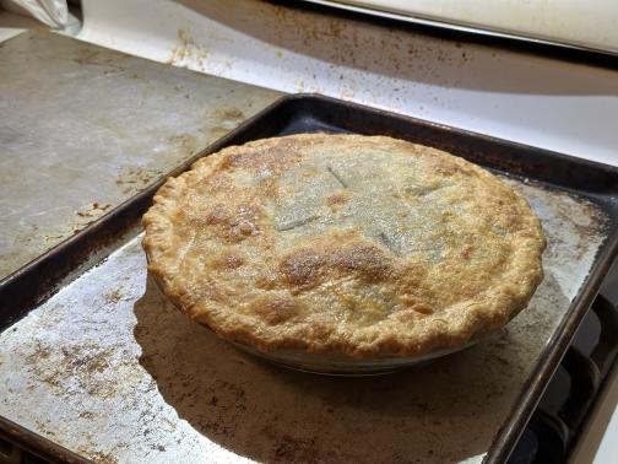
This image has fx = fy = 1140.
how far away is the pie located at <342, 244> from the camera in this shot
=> From where the picture was taken, the pie located at <342, 244> is about 28.9 inches away.
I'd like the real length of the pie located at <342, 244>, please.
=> Judging from the image, the pie located at <342, 244> is about 10.0 inches long.
